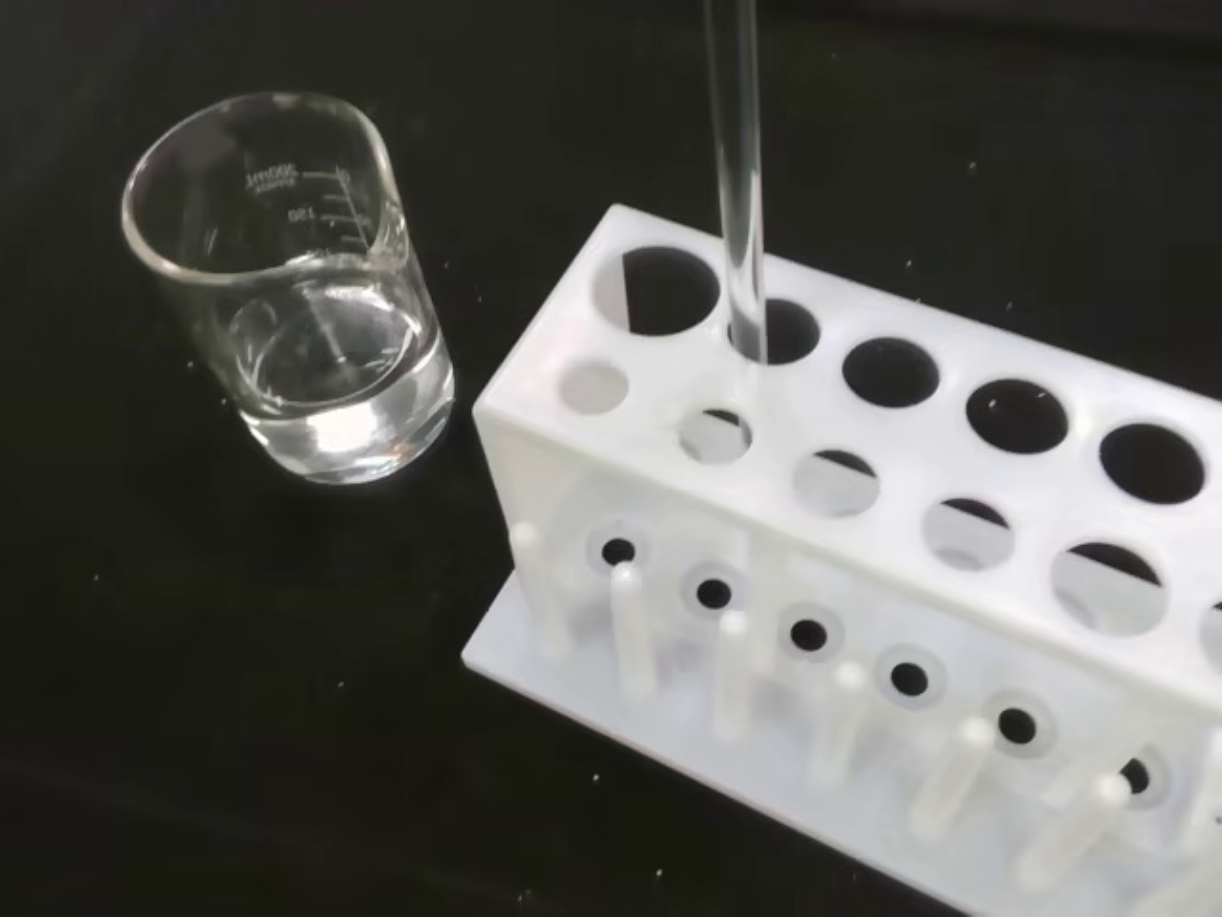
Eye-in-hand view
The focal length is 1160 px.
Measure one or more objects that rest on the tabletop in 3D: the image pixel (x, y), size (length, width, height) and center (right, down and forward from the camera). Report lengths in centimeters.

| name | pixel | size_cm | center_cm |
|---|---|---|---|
| clear glass beaker | [273, 226] | [6.5, 6.4, 9.9] | [-8.5, -4.3, 33.5] |

